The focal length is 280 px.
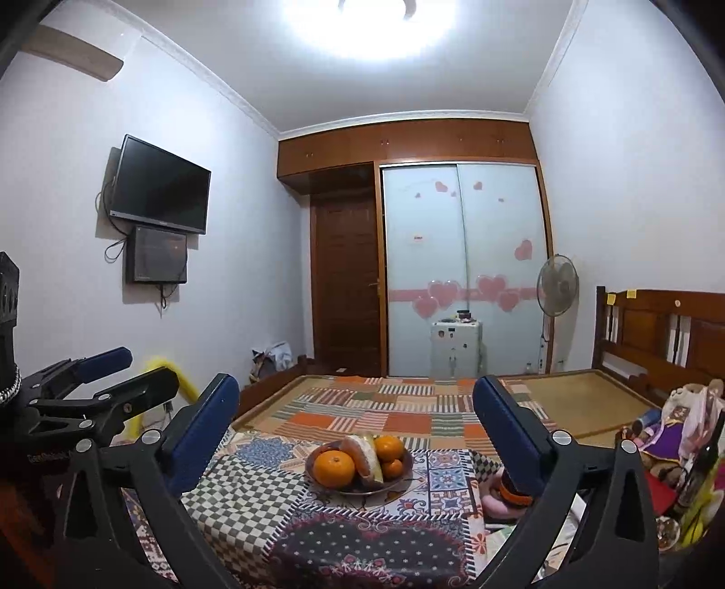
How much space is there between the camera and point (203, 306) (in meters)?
1.66

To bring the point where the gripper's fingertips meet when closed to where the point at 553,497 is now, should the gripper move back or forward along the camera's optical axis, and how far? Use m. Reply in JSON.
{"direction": "back", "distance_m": 0.086}

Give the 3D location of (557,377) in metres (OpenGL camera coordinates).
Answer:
(1.176, -0.442, -1.266)

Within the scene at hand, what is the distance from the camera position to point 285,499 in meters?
0.36

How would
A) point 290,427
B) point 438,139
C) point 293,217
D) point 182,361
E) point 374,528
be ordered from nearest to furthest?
point 374,528 → point 290,427 → point 182,361 → point 438,139 → point 293,217

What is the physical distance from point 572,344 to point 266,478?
2195mm

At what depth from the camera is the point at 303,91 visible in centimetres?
183.7

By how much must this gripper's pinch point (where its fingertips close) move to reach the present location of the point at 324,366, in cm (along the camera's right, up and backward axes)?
(-34.3, -72.4, -306.3)

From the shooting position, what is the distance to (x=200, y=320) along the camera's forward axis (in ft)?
5.29

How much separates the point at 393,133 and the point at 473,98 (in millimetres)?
852

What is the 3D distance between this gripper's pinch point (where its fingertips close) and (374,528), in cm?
33.0

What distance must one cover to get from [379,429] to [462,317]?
4.276 ft

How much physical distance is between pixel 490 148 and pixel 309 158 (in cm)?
173.8

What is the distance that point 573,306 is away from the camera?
1.62m

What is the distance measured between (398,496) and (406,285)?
2078mm

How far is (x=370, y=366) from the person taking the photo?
10.059 feet

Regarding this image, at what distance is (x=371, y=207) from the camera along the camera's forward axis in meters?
3.02

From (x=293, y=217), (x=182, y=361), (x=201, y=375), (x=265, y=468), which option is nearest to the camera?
(x=265, y=468)

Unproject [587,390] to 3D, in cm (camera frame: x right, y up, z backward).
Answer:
(118.3, -45.1, -99.6)

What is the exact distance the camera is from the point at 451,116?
210.6 cm

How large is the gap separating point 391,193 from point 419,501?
7.844ft

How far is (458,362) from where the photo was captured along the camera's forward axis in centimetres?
188.5

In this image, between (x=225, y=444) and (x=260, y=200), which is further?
(x=260, y=200)

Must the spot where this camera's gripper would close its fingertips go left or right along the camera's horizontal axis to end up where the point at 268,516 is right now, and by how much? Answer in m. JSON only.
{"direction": "left", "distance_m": 0.129}

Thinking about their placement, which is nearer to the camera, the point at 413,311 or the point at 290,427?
the point at 290,427

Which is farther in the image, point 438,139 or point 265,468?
point 438,139

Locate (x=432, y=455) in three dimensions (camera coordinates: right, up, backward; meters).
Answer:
(0.157, -0.311, -0.489)
